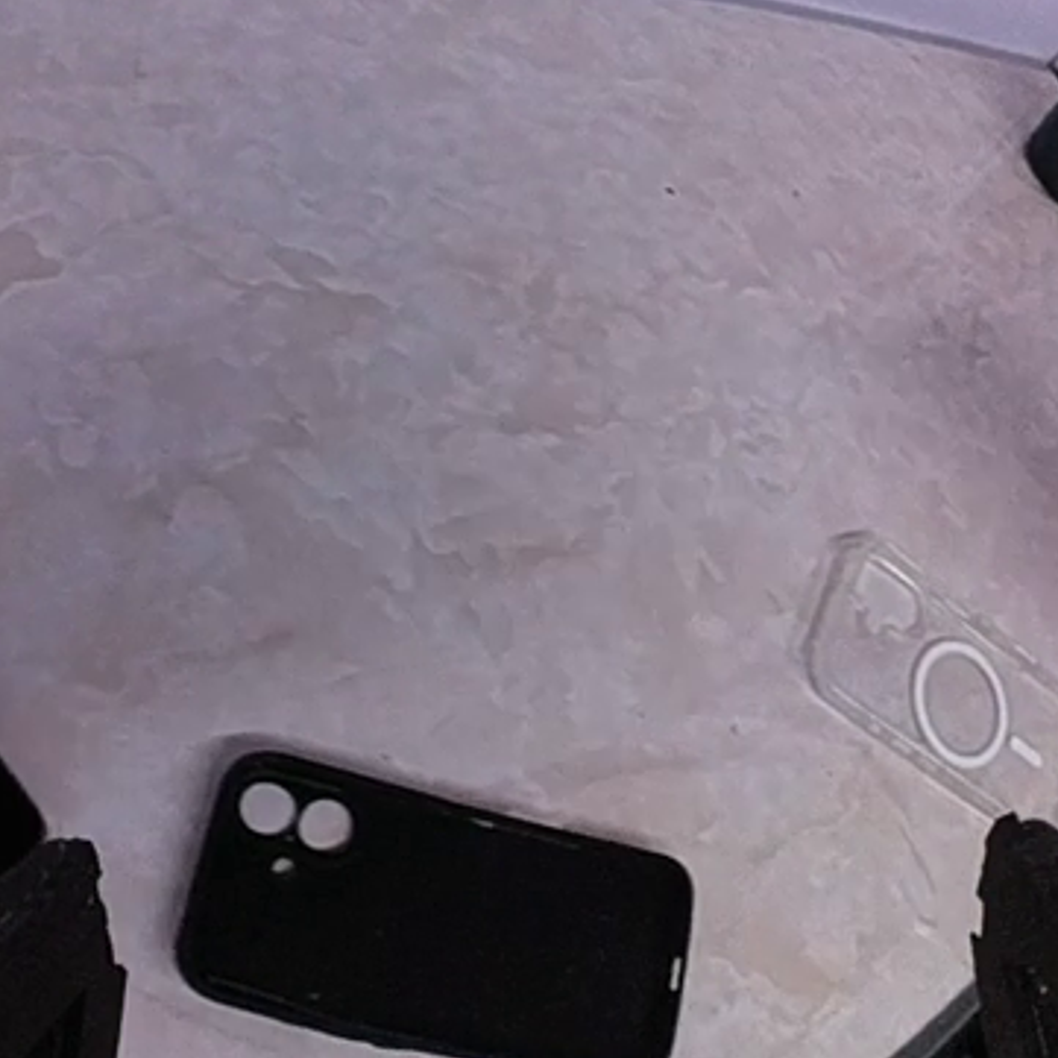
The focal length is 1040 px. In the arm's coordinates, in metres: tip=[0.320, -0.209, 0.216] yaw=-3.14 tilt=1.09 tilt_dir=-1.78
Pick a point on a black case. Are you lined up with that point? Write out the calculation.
Black case: at (464, 930)
Going straight down, the gripper lands at: (263, 960)
Offset right in the picture ≈ 0.059 m
Offset up in the picture ≈ 0.013 m
Picture right, in the arm's axes = (cos(yaw), sin(yaw)) = (cos(-3.14), sin(-3.14)) = (-1.000, -0.002)
Picture up, in the arm's axes = (-sin(yaw), cos(yaw)) = (0.002, -1.000)
Move = offset right × picture right + offset up × picture up = 0.059 × (-1.000, -0.002) + 0.013 × (0.002, -1.000) = (-0.059, -0.013) m
Goal = tip + move = (0.320, -0.209) + (-0.059, -0.013) = (0.261, -0.222) m
Distance to move = √((-0.059)² + (-0.013)²) = 0.060 m
Lined up (within 0.02 m)? 0.060 ≥ 0.02, so no
